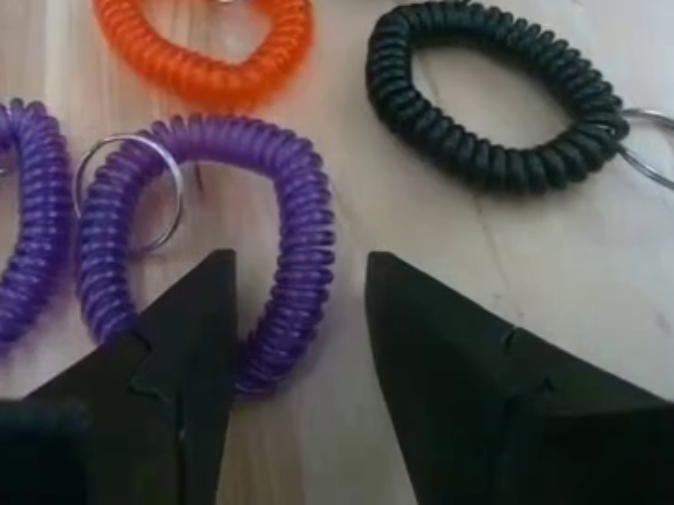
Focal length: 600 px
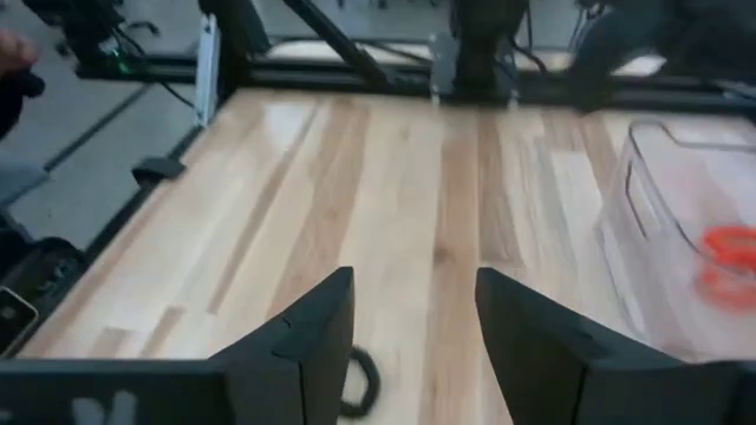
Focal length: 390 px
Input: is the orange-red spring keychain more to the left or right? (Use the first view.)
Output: left
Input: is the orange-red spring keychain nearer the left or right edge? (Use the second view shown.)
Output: right
